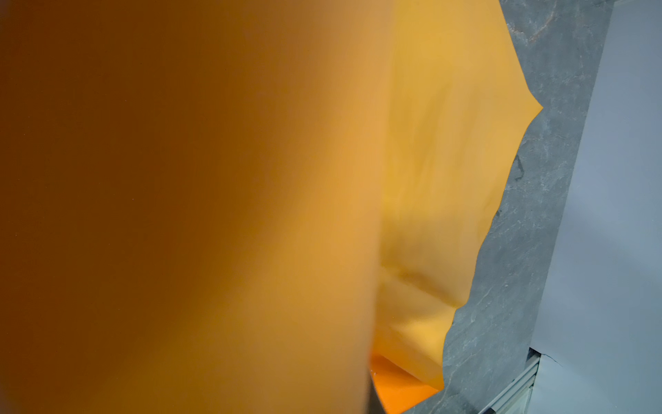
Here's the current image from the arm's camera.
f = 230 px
What's the depth to the surface at <605, 334>?
Maybe 0.459 m.

What's the camera depth reading for the surface at <465, 232>?
Close to 0.276 m.

depth from camera for the surface at <535, 50>
Maybe 0.286 m.

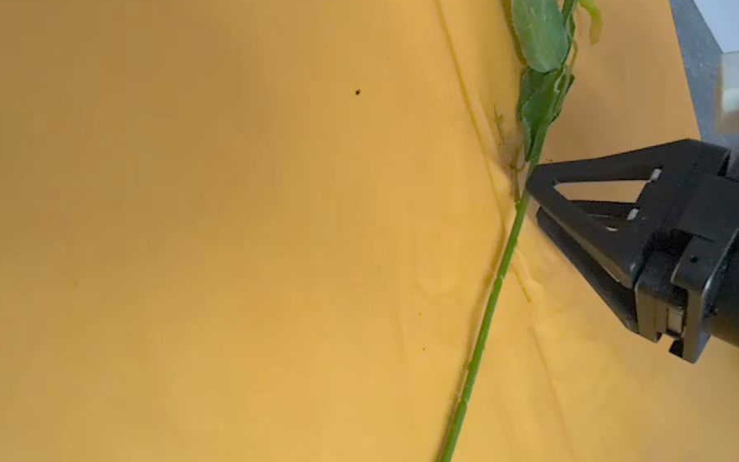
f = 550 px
What's the depth to the surface at <432, 176>?
Maybe 0.307 m.

What's the camera depth reading for the surface at <388, 108>?
Close to 0.292 m.

depth from camera for the surface at <501, 29>
Maybe 0.353 m.

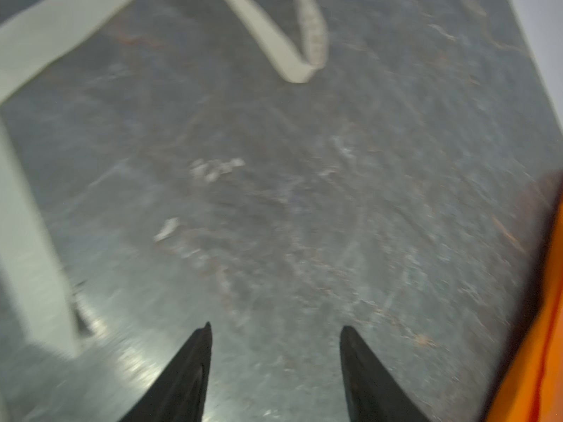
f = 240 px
What's the depth to the surface at <266, 186>?
Maybe 0.193 m.

What's the camera depth reading for the surface at <193, 198>?
Close to 0.172 m.

depth from camera for the surface at <483, 153>
Maybe 0.296 m.

